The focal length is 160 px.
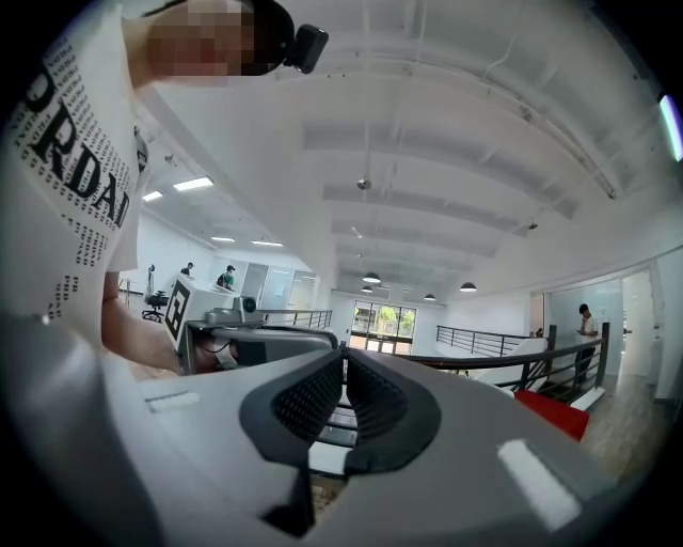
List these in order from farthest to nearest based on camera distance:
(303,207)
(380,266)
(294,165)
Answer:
(380,266)
(303,207)
(294,165)

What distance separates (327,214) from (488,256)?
5.41 metres

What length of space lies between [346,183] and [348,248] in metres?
3.08

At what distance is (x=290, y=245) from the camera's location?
288.7 centimetres

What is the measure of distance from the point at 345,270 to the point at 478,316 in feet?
20.07

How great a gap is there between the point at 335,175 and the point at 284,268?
4108 mm

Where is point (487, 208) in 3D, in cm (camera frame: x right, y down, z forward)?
(322.7, -138.2, 278.9)

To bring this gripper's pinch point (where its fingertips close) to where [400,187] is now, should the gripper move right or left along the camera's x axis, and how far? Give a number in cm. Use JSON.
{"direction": "right", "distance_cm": 117.8}

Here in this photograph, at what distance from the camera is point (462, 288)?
14.012 ft

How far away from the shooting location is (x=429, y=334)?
7.27 m

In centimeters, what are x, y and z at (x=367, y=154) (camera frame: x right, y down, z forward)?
(35.8, -185.7, 223.4)

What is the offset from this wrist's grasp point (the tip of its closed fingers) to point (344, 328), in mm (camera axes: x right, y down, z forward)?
(-53, 2900, 7595)

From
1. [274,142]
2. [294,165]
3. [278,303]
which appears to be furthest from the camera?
[278,303]

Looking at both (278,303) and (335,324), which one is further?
(335,324)

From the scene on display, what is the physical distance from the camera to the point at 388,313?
7765mm

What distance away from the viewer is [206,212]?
4.25 meters

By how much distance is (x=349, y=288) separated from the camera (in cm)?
793.9

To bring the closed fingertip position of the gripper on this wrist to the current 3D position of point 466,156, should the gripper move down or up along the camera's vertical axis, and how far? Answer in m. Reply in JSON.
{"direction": "up", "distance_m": 1.843}

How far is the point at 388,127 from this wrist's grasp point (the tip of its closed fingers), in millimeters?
2764

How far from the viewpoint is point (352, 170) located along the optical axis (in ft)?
9.26

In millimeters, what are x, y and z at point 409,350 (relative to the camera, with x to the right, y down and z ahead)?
(3280, 4183, 7359)

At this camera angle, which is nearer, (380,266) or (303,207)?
(303,207)

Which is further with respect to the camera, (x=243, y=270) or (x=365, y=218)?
(x=243, y=270)

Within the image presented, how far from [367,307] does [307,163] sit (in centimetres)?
678.8

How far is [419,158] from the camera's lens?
209.8 centimetres

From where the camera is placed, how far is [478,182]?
2.25 meters

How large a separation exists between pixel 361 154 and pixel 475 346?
23.171 ft
